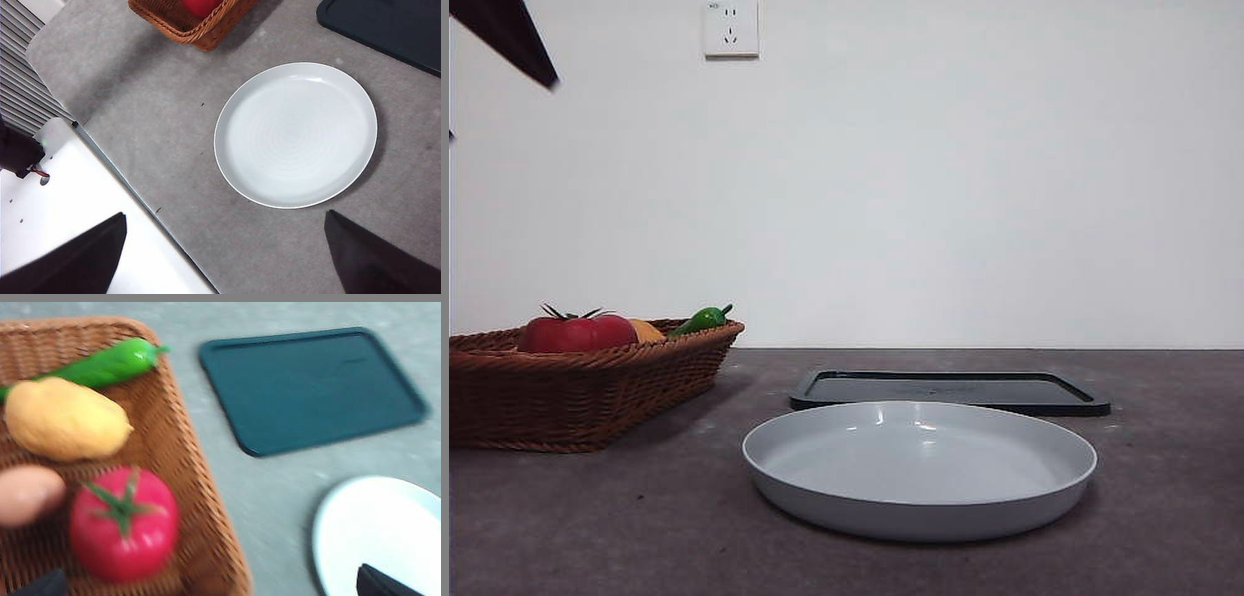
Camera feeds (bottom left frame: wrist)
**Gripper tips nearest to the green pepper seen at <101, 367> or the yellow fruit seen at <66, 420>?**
the yellow fruit

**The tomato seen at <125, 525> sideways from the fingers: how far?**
left: 58 mm

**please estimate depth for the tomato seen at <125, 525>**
approx. 259 mm

